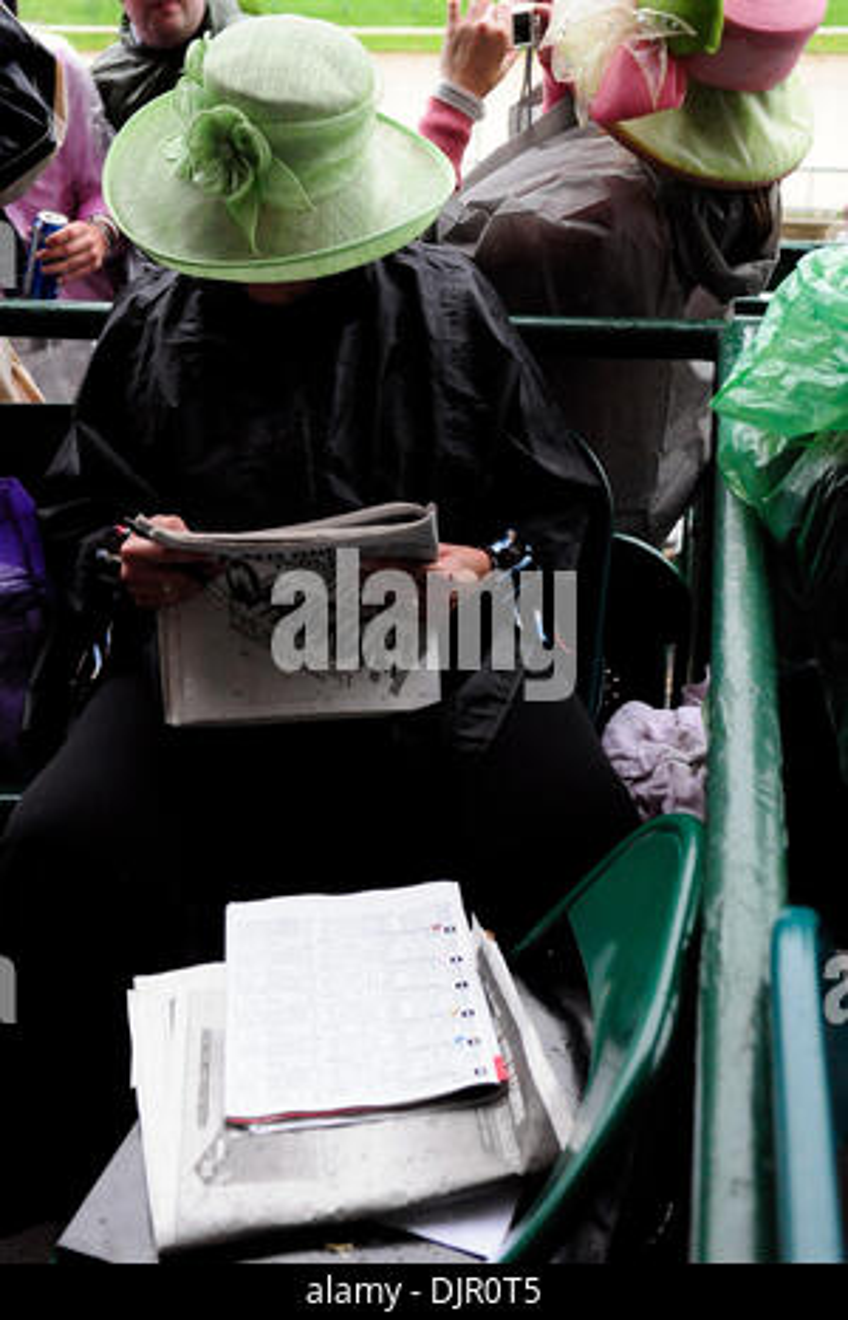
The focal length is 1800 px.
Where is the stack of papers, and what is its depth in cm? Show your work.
Pixel: (334, 1069)
Edges: (142, 1115), (527, 1024)
Size in pixels = √((527 − 142)² + (1115 − 1024)²) = 396 px
Physical size ≈ 38.7 cm
Distance = focal length × physical size ÷ size in pixels = 1800 × 38.7 ÷ 396 = 175.9 cm
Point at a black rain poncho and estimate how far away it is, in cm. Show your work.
Pixel: (320, 419)
Edges: (77, 408), (580, 448)
Size in pixels = √((580 − 77)² + (448 − 408)²) = 505 px
Physical size ≈ 65.0 cm
Distance = focal length × physical size ÷ size in pixels = 1800 × 65.0 ÷ 505 = 231.7 cm
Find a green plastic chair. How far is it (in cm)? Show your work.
Pixel: (620, 996)
Edges: (546, 1250), (671, 815)
Size in pixels = √((671 − 546)² + (1250 − 815)²) = 453 px
Physical size ≈ 41.0 cm
Distance = focal length × physical size ÷ size in pixels = 1800 × 41.0 ÷ 453 = 162.9 cm
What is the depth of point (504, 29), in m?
2.665
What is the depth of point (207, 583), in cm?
220.6
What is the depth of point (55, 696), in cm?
248.7
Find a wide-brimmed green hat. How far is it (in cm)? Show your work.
Pixel: (272, 159)
Edges: (106, 168), (442, 154)
Size in pixels = √((442 − 106)² + (168 − 154)²) = 336 px
Physical size ≈ 40.6 cm
Distance = focal length × physical size ÷ size in pixels = 1800 × 40.6 ÷ 336 = 217.5 cm
